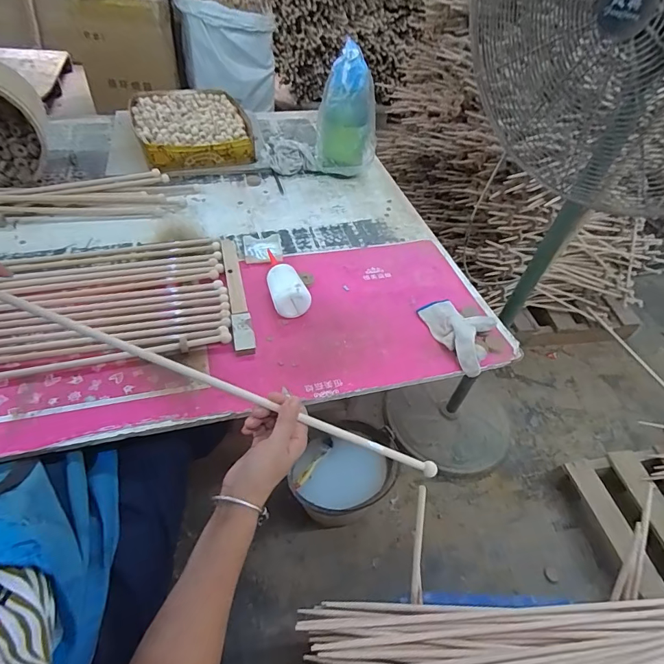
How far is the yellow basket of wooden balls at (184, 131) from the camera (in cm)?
114.2
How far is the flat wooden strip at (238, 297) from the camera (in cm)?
75.4
